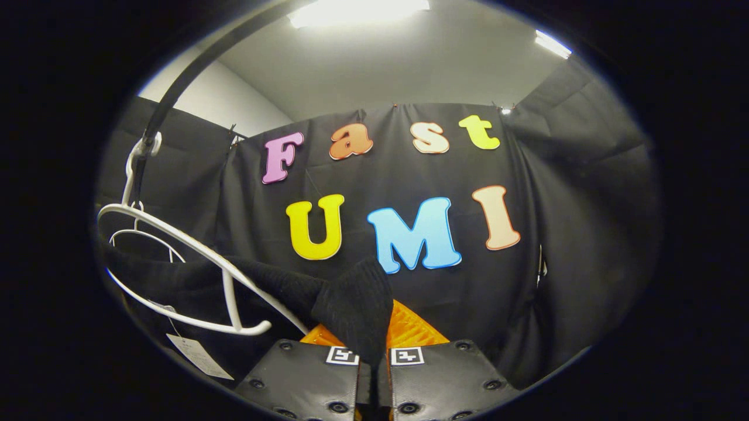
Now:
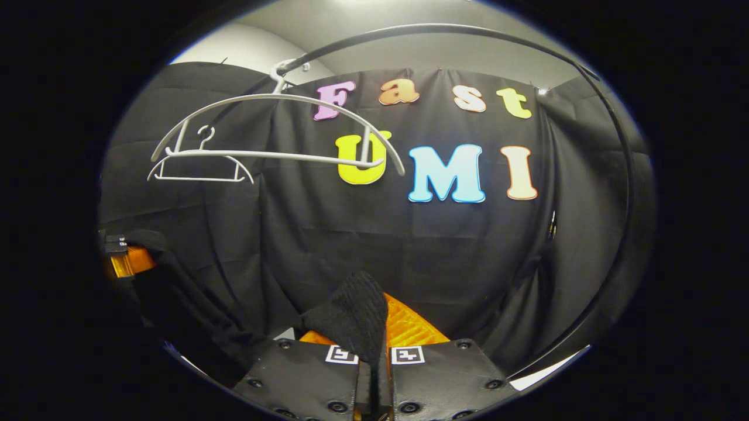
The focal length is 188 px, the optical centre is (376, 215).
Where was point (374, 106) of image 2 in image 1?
[324, 163]
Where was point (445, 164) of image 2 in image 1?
[409, 227]
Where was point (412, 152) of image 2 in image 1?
[371, 217]
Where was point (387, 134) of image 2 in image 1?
[340, 198]
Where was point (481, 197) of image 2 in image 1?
[457, 259]
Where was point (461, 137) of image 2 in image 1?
[425, 188]
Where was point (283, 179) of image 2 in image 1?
[237, 255]
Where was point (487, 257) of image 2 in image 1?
[474, 318]
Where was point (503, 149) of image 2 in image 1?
[475, 194]
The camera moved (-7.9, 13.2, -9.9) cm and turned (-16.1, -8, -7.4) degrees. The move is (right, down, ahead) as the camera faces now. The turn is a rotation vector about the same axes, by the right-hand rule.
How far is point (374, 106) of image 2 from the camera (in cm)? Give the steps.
Match in image 1: (324, 163)
Lens distortion: too large to triangulate
Estimated depth ≈ 88.5 cm
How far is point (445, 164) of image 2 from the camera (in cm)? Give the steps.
Match in image 1: (409, 227)
Lens distortion: too large to triangulate
Estimated depth ≈ 77.9 cm
